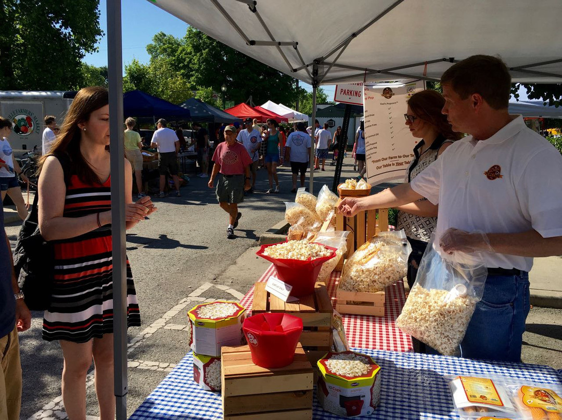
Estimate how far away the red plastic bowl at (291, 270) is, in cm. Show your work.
Endpoints: (256, 254), (335, 254)
True size: about 32.1 cm
Apparent size = 335 - 256 = 79 px
Focal length: about 430 px
Depth = focal length * true size / apparent size = 430 * 32.1 / 79 = 174.7 cm
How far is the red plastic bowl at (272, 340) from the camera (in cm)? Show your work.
Endpoints: (242, 329), (303, 329)
True size: about 19.2 cm
Apparent size = 303 - 242 = 61 px
Depth = focal length * true size / apparent size = 430 * 19.2 / 61 = 135.3 cm
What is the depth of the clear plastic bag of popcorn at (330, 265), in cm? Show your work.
Endpoints: (326, 231), (325, 282)
True size: about 32.9 cm
Apparent size = sqrt((326 - 325)^2 + (282 - 231)^2) = 51 px
Depth = focal length * true size / apparent size = 430 * 32.9 / 51 = 277.4 cm
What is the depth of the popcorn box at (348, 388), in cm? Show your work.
Endpoints: (348, 350), (348, 417)
True size: about 22.4 cm
Apparent size = 417 - 350 = 67 px
Depth = focal length * true size / apparent size = 430 * 22.4 / 67 = 143.8 cm
